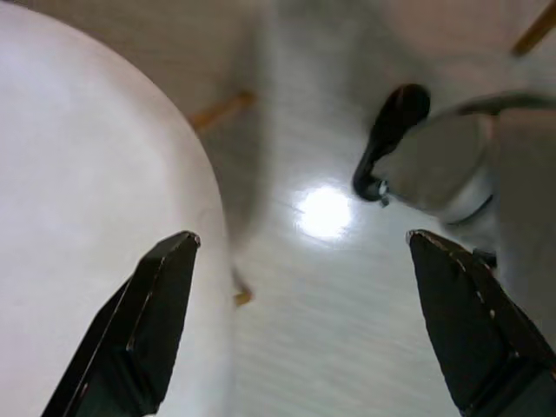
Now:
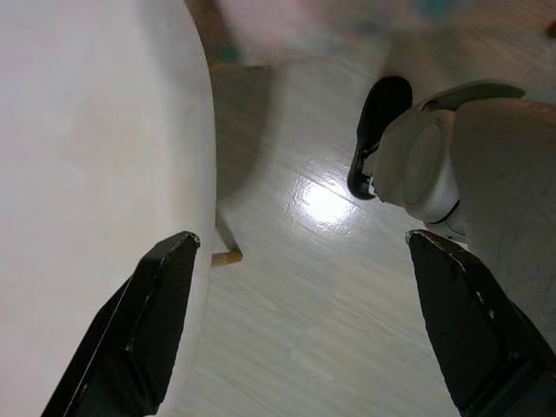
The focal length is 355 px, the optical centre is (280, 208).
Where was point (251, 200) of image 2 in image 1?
[256, 240]
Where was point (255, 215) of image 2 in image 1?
[262, 253]
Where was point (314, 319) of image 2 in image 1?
[332, 347]
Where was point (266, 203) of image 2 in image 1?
[270, 241]
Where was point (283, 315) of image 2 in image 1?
[302, 347]
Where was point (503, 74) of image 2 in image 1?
[479, 93]
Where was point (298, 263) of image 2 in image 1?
[309, 295]
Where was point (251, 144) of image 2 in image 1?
[249, 187]
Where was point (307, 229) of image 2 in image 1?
[314, 261]
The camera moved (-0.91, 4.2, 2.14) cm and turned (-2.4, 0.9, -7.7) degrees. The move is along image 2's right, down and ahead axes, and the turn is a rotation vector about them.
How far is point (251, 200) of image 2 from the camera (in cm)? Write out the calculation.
Match in image 1: (256, 240)
Lens distortion: small
Without the rotation = (256, 240) rotated by (2.4, -0.9, 7.7) degrees = (247, 221)
Shift in y = 221 - 200 = 21 px
Pixels from centre = 221 - 208 = 13 px
Depth = (focal length × move down - pixels from centre × move ahead) / shift = (355 × 4.2 - 13 × 2.14) / 21 = (1491 - 27.82) / 21 = 1463.18 / 21 = 69.7 cm
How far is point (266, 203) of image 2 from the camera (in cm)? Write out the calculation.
Match in image 1: (270, 241)
Lens distortion: small
Without the rotation = (270, 241) rotated by (2.4, -0.9, 7.7) degrees = (261, 224)
Shift in y = 224 - 203 = 21 px
Pixels from centre = 224 - 208 = 16 px
Depth = (focal length × move down - pixels from centre × move ahead) / shift = (355 × 4.2 - 16 × 2.14) / 21 = (1491 - 34.24) / 21 = 1456.76 / 21 = 69.4 cm
